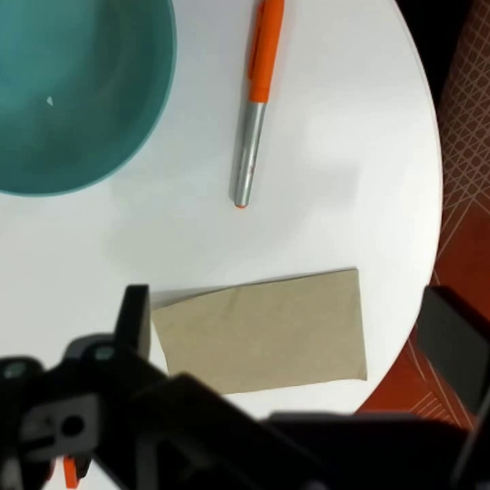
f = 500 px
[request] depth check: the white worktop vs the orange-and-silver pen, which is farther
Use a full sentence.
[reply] Of the white worktop and the orange-and-silver pen, the one sitting further away is the white worktop.
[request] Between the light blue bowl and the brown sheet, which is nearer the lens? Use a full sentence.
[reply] Comparing the brown sheet and the light blue bowl, the smaller distance from the camera belongs to the light blue bowl.
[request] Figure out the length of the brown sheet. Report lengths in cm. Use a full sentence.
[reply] Taking its longest dimension, the brown sheet measures about 16.9 centimetres.
